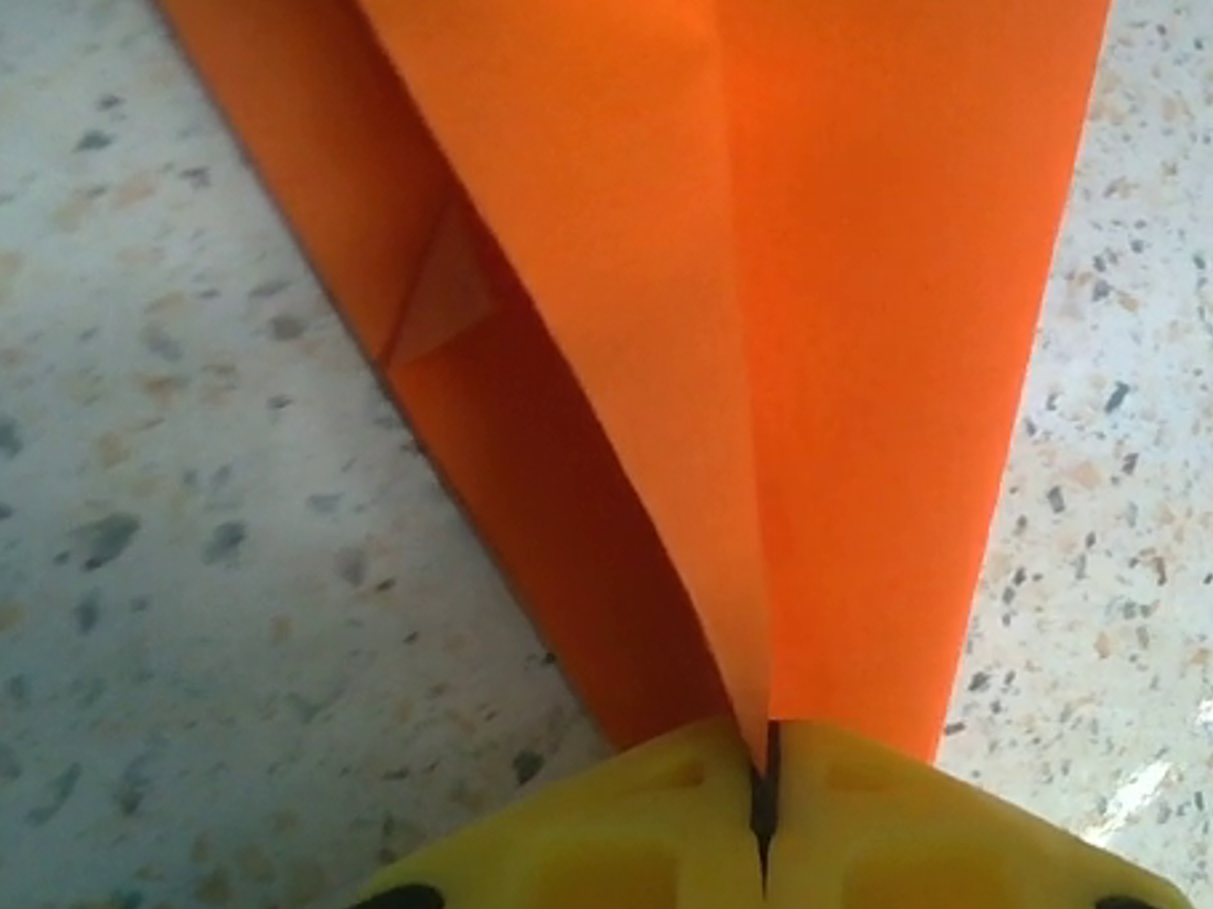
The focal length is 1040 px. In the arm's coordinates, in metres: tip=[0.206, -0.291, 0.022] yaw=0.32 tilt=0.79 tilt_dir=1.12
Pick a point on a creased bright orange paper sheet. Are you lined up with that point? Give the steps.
Creased bright orange paper sheet: at (750, 131)
Where the gripper would land if it went straight down: (698, 746)
Error right in the image ≈ 0.002 m
Error up in the image ≈ 0.061 m
Image right, in the arm's axes = (cos(yaw), sin(yaw)) = (cos(0.32), sin(0.32)) = (0.949, 0.315)
Image up, in the arm's axes = (-sin(yaw), cos(yaw)) = (-0.315, 0.949)
Move = error right × image right + error up × image up = 0.002 × (0.949, 0.315) + 0.061 × (-0.315, 0.949) = (-0.017, 0.059) m
Goal = tip + move = (0.206, -0.291) + (-0.017, 0.059) = (0.189, -0.232) m
Distance to move = √((-0.017)² + 0.059²) = 0.061 m
Lined up (within 0.02 m)? 0.061 ≥ 0.02, so no
